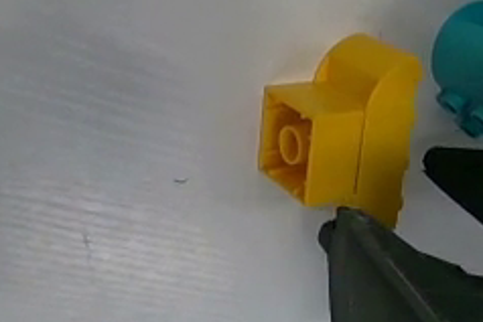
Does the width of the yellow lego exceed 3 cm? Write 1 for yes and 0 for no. 1
